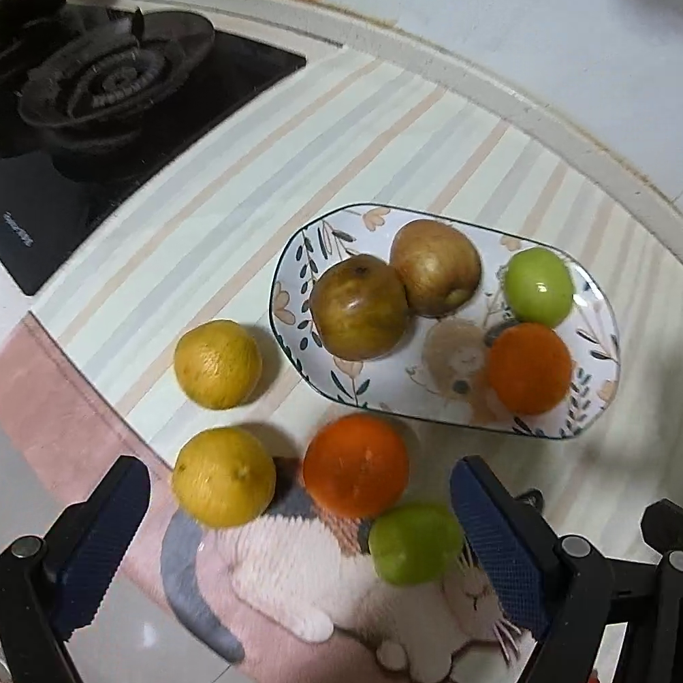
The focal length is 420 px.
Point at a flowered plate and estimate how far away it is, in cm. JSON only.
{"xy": [432, 379], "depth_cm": 28.3}
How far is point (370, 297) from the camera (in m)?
0.24
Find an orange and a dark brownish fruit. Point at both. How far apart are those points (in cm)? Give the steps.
Orange: pixel (527, 370), depth ≈ 23.6 cm
Dark brownish fruit: pixel (357, 302), depth ≈ 23.7 cm
Gap across the image ≈ 11.8 cm
Depth gap = 23.7 - 23.6 = 0.1 cm
Total distance = sqrt(gap across the image^2 + depth gap^2) = sqrt(11.8^2 + 0.1^2) = 11.8 cm
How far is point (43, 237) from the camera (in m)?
0.34
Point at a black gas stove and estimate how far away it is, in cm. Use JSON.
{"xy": [58, 124], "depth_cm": 32.8}
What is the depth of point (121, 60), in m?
0.41
